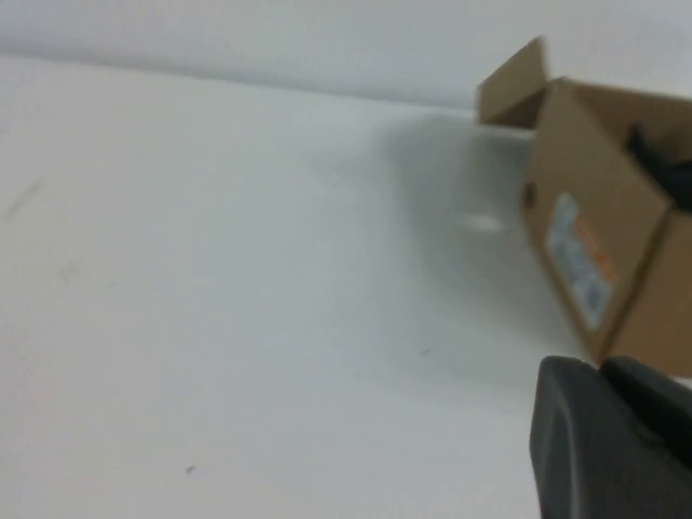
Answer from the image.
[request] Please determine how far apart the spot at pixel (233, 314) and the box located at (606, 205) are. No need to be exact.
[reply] approximately 25 cm
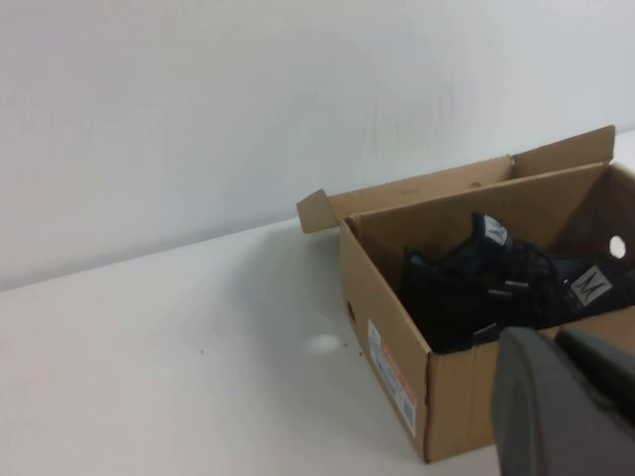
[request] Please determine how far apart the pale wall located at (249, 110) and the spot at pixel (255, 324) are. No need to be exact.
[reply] approximately 27 cm
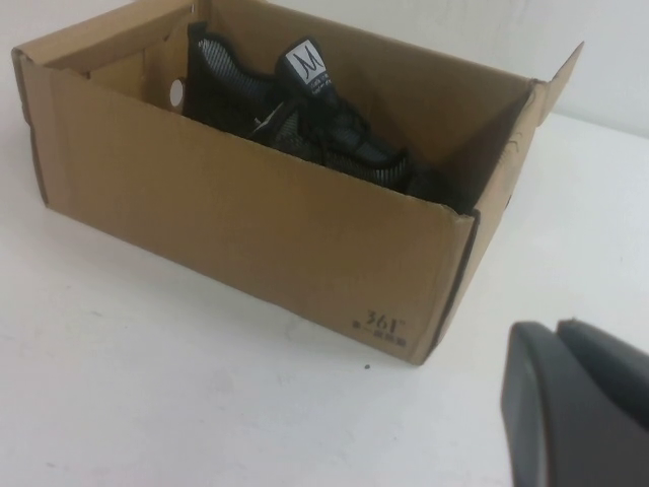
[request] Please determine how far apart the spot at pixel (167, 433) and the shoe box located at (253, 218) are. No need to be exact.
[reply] approximately 13 cm
